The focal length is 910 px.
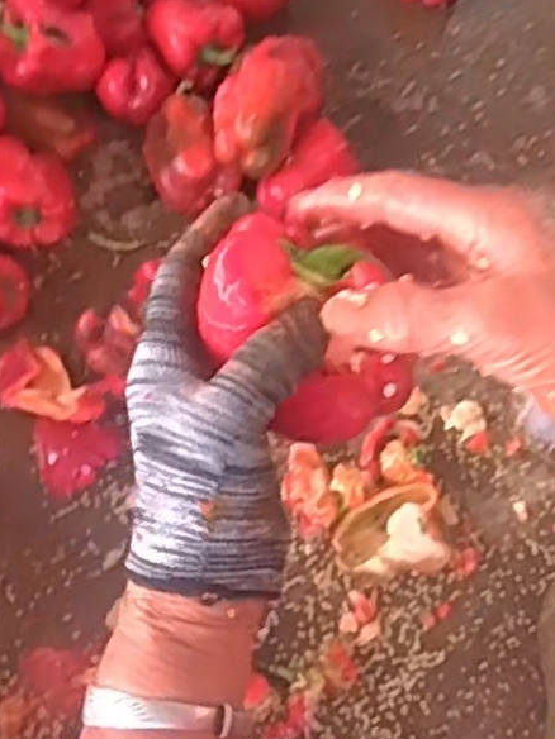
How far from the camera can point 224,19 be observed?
105.0cm

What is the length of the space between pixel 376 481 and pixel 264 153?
358mm

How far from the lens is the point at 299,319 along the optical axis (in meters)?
0.32

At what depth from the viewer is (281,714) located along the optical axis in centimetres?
80.9

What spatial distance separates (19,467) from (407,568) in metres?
0.40

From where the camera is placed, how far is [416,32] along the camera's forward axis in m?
1.17

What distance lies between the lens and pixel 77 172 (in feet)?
3.51

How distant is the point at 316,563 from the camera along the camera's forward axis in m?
0.87

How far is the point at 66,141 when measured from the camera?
3.441 ft

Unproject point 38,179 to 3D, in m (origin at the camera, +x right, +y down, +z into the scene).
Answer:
(-0.247, -0.196, 0.984)

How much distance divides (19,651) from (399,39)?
0.84 metres

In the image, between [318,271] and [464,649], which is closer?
[318,271]

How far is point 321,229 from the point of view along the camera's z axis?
0.36 m

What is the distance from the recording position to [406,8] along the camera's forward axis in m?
1.19

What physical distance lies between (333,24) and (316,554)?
0.67 meters

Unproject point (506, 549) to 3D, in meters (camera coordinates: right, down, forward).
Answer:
(0.224, 0.178, 0.872)

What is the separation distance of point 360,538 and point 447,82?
59.3 cm

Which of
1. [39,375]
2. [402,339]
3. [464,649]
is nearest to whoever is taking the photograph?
[402,339]

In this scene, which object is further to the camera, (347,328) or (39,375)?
(39,375)

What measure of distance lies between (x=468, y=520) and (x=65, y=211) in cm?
52.9

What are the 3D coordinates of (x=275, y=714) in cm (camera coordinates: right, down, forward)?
(-0.1, 31.4, 80.9)

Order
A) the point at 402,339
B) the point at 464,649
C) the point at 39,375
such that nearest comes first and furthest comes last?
the point at 402,339, the point at 464,649, the point at 39,375
